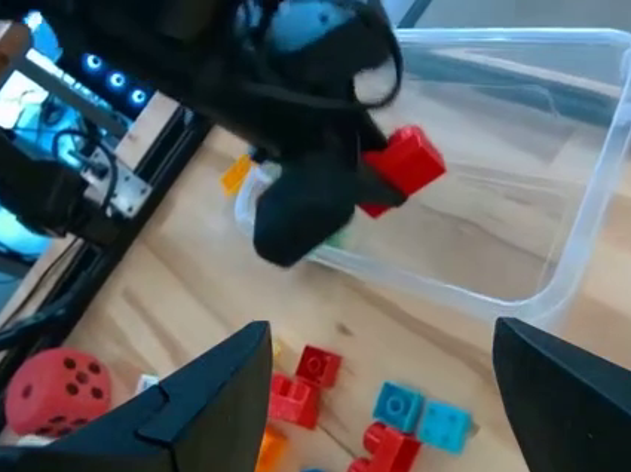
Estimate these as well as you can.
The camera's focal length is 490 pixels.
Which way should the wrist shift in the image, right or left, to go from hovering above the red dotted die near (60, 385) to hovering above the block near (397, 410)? right
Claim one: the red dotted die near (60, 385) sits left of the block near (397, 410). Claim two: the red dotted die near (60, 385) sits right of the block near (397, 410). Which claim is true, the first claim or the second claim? the first claim
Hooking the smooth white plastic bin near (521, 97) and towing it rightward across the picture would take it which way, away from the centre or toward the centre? away from the centre
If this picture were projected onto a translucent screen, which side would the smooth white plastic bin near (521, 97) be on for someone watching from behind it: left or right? left
